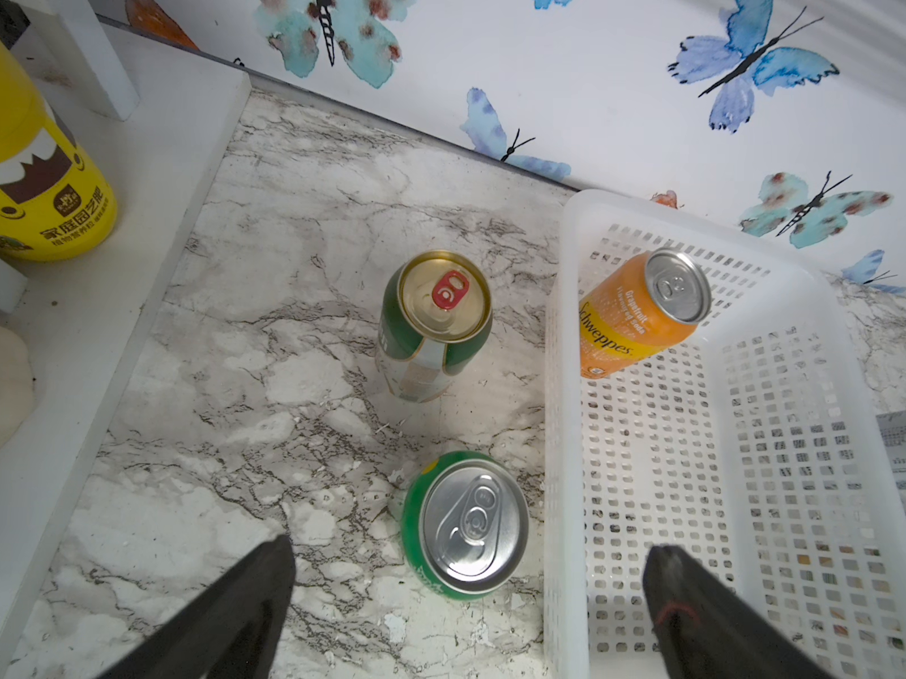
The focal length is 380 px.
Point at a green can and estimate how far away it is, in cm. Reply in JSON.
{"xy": [464, 521], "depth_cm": 17.4}
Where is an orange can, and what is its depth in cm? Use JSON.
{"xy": [645, 307], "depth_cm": 24.7}
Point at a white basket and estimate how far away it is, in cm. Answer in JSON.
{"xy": [721, 448], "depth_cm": 36.5}
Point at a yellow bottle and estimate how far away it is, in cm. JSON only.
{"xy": [30, 175], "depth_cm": 20.1}
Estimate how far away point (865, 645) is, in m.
0.257
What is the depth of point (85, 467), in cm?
22.7
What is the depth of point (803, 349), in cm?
32.1
